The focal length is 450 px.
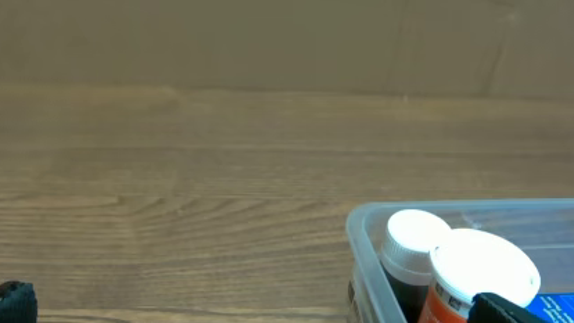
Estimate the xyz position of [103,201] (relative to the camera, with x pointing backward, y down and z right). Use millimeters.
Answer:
(-382, 35, -160)

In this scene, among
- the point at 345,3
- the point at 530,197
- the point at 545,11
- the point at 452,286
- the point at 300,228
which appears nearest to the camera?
the point at 452,286

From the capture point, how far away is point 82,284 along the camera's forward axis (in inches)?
11.90

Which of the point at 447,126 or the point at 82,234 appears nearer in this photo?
the point at 82,234

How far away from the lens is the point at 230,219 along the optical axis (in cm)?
38.0

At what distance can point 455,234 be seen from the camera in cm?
16.9

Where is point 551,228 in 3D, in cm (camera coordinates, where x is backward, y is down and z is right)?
(-27.9, 3.9, 15.6)

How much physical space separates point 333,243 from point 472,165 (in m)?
0.22

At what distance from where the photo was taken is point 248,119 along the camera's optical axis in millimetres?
542

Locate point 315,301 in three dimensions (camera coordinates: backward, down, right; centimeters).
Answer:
(-31.5, 9.6, 1.9)

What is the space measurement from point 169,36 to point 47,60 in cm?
16.8

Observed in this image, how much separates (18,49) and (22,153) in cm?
20.7

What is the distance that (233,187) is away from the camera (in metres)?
0.42

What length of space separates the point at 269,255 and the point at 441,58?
420 millimetres

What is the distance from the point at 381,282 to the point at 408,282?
0.50 inches

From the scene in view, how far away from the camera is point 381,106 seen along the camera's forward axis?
0.61 metres

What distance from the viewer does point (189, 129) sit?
19.99 inches

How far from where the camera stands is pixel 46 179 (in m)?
0.40

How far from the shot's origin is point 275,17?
574 millimetres

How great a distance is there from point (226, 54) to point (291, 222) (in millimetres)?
298

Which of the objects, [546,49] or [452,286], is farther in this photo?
[546,49]

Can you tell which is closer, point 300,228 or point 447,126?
point 300,228

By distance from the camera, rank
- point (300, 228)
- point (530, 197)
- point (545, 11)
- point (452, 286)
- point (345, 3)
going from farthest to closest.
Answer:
point (545, 11) → point (345, 3) → point (530, 197) → point (300, 228) → point (452, 286)
